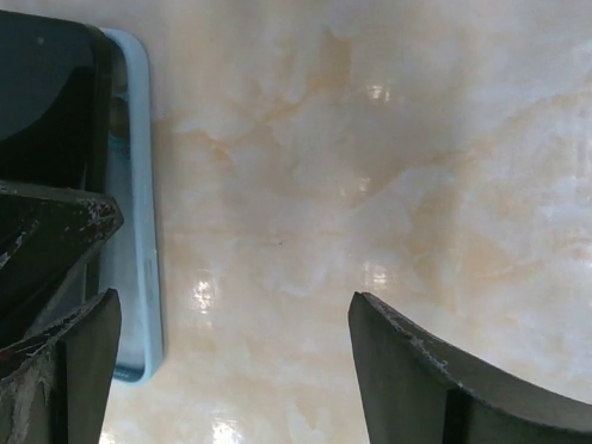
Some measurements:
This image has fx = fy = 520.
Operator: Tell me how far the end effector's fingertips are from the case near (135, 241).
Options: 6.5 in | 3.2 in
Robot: 3.2 in
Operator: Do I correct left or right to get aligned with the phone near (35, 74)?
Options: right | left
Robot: left
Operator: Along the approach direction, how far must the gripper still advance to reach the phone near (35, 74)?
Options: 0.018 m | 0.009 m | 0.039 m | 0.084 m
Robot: 0.084 m
